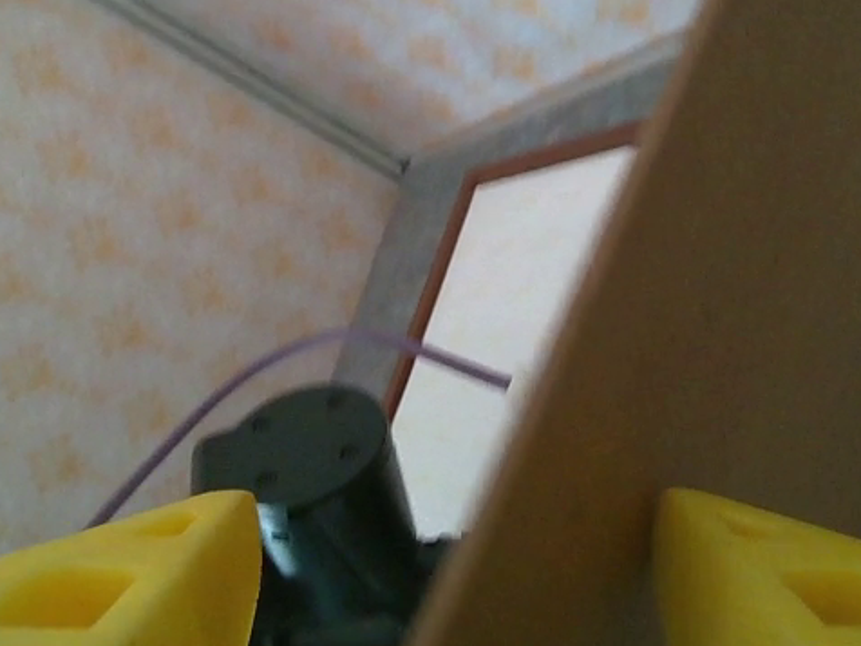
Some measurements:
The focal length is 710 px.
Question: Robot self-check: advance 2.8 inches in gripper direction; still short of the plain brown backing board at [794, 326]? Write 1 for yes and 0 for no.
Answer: 0

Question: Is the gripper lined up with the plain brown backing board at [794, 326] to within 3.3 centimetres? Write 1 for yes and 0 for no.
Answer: 0

